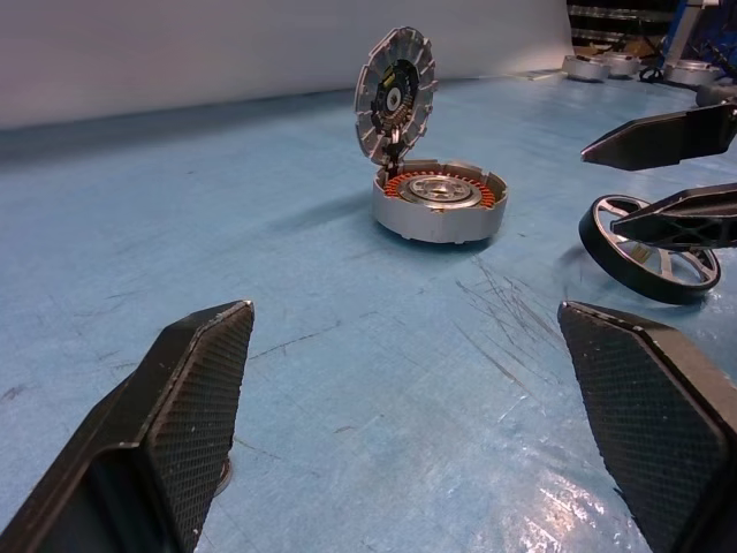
which of the spoked rotor seen at (615, 265) and the spot at (302, 514) does the camera see from farther away The spoked rotor seen at (615, 265).
is the spot at (146, 285) nearer to camera compared to the spot at (327, 514) No.
Depth estimate for the spot at (690, 242), please. (in inches) Approx. 8.0 in.
Need depth of the spot at (643, 61) from the camera. (in inches) Approx. 38.8 in.
hey which is further back, the spot at (95, 320) or the spot at (228, 520) The spot at (95, 320).
